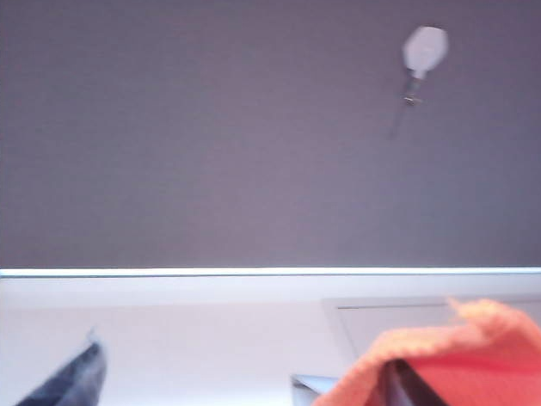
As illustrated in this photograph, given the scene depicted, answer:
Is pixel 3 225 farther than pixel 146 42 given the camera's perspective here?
Yes

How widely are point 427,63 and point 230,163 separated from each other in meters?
0.162

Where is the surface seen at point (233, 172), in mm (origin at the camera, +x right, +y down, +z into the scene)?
(-29, -24, 309)

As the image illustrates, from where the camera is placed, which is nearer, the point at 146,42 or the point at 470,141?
the point at 146,42

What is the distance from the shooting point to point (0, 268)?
1.063 feet

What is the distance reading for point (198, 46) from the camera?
242mm

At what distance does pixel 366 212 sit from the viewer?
0.371 metres

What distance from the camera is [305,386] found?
0.321 meters

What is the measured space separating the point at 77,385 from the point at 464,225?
0.417 metres

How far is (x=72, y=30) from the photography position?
0.729 ft

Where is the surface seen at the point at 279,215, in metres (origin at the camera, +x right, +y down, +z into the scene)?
(0.008, 0.011, 0.349)

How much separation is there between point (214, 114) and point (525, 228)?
385 millimetres

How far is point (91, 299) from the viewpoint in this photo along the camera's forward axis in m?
0.346

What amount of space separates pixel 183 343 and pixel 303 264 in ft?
0.460

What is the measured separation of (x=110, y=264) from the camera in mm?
344

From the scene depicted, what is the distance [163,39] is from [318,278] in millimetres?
290

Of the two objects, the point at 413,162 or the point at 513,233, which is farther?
the point at 513,233

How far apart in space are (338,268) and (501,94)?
0.223m

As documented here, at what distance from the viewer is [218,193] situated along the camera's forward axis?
0.319 meters

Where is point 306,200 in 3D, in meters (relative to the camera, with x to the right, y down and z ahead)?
(0.032, -0.002, 0.345)

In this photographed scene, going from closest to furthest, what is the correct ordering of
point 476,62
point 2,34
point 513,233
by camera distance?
1. point 2,34
2. point 476,62
3. point 513,233

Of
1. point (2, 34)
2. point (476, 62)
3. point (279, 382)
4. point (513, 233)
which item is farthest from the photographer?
point (513, 233)

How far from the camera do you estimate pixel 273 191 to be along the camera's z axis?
33.0 centimetres
